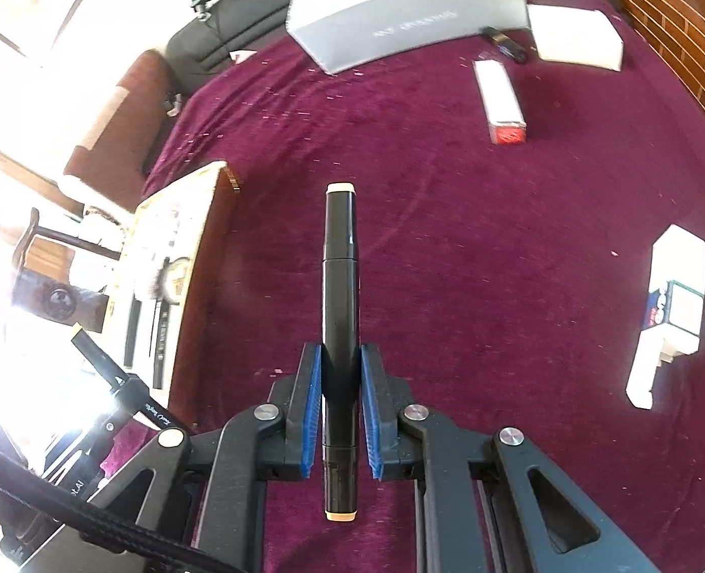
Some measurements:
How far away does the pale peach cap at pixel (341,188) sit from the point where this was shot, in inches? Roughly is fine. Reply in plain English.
The depth of the pale peach cap at pixel (341,188) is 5 inches.
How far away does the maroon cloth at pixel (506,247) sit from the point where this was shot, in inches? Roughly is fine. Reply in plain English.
The depth of the maroon cloth at pixel (506,247) is 8 inches.
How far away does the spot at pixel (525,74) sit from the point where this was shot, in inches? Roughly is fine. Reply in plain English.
The depth of the spot at pixel (525,74) is 9 inches.
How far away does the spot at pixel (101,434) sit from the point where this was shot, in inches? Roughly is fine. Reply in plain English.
The depth of the spot at pixel (101,434) is 4 inches.
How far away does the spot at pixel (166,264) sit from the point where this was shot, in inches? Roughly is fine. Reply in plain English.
The depth of the spot at pixel (166,264) is 14 inches.
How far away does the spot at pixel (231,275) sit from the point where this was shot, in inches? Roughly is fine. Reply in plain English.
The depth of the spot at pixel (231,275) is 12 inches.
